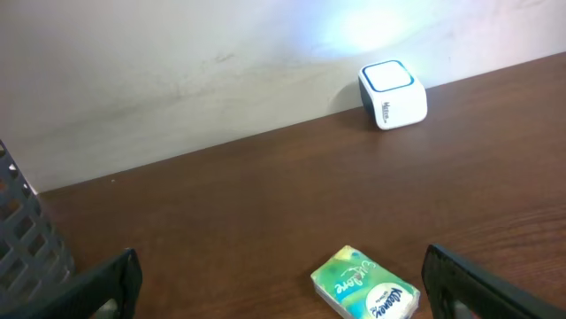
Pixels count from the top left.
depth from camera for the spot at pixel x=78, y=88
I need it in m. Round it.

0.57 metres

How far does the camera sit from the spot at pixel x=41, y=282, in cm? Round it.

28 centimetres

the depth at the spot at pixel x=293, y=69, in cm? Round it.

59 centimetres

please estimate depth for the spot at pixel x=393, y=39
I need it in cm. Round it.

57 centimetres

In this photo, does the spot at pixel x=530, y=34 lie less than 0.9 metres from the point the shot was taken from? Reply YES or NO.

YES

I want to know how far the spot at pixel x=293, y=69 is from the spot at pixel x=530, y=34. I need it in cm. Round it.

49 centimetres

